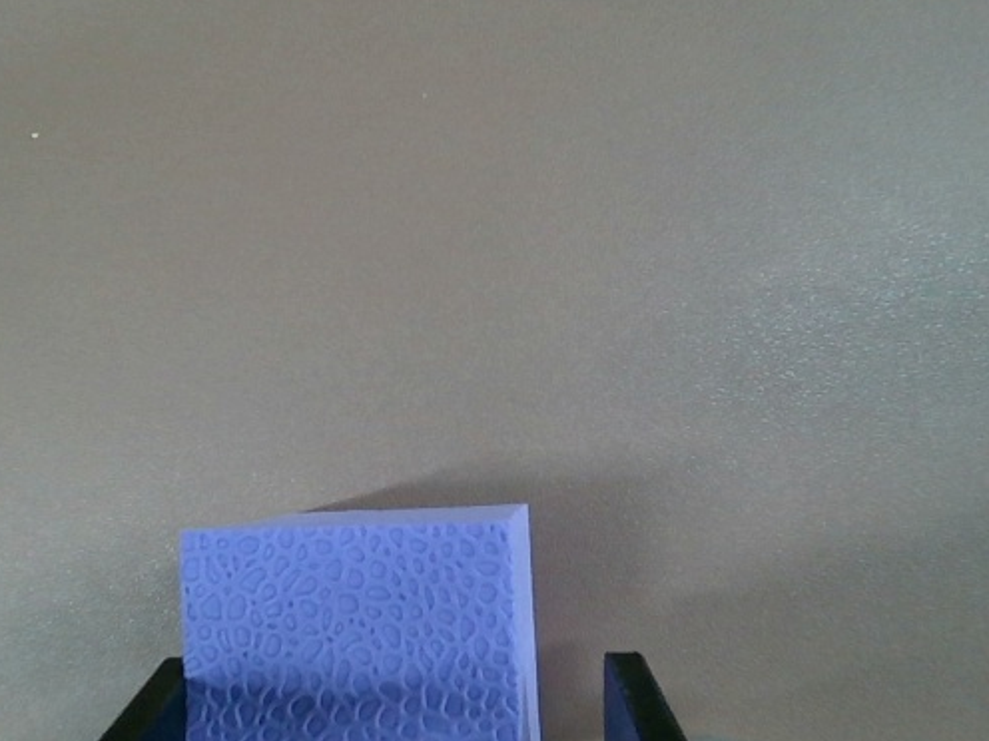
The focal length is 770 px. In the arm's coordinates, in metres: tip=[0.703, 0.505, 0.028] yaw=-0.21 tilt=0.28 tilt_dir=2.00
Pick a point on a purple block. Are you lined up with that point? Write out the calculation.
Purple block: pixel (355, 682)
Spot straight below the gripper: (404, 676)
Error right in the image ≈ -0.001 m
Error up in the image ≈ 0.008 m
Image right, in the arm's axes = (cos(yaw), sin(yaw)) = (cos(-0.21), sin(-0.21)) = (0.978, -0.208)
Image up, in the arm's axes = (-sin(yaw), cos(yaw)) = (0.208, 0.978)
Move = error right × image right + error up × image up = -0.001 × (0.978, -0.208) + 0.008 × (0.208, 0.978) = (0.001, 0.008) m
Goal = tip + move = (0.703, 0.505) + (0.001, 0.008) = (0.704, 0.513) m
Length of the move = √(0.001² + 0.008²) = 0.008 m
Lined up (within 0.02 m)? 0.008 < 0.02, so yes
